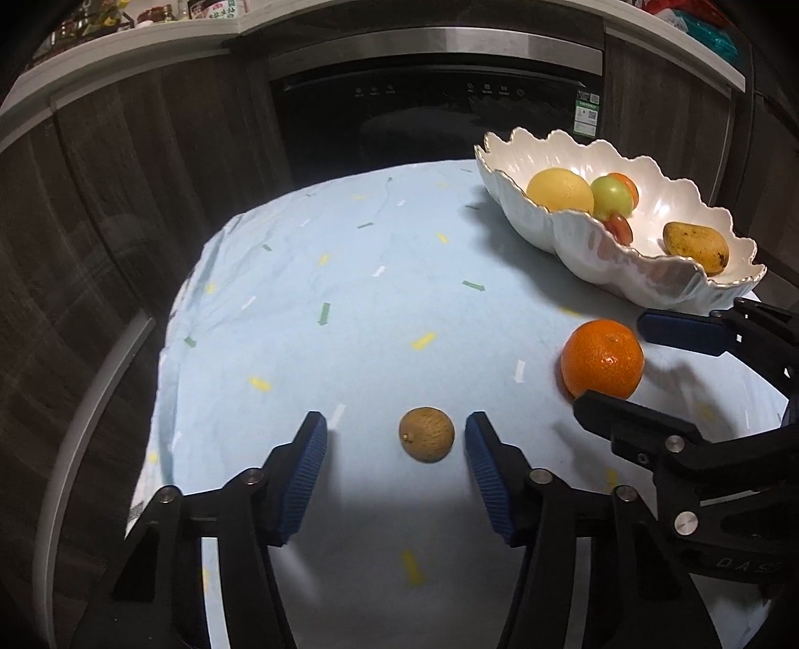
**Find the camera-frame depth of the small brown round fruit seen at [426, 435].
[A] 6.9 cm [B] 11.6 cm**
B

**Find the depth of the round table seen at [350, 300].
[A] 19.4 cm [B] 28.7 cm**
A

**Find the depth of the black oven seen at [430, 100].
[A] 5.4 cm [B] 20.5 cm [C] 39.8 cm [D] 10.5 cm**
C

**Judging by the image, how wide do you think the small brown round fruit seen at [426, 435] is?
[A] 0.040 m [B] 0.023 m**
B

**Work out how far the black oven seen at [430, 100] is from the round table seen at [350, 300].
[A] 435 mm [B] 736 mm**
A

